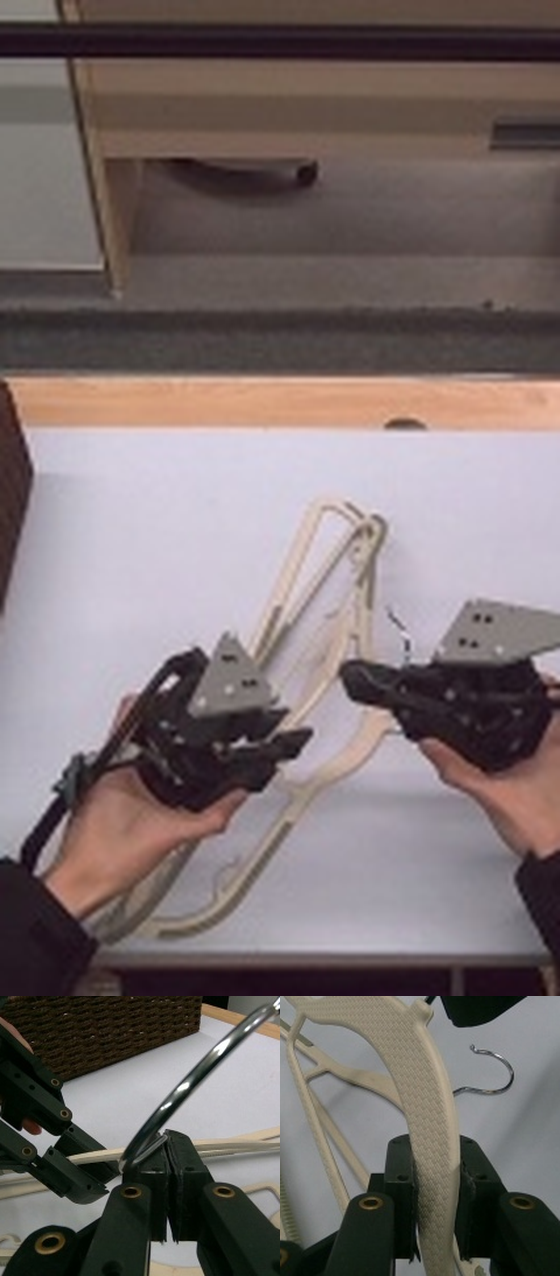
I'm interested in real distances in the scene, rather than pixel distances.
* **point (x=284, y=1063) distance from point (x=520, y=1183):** 19.2 centimetres
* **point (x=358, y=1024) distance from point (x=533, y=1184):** 14.4 centimetres
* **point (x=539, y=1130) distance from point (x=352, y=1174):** 13.1 centimetres
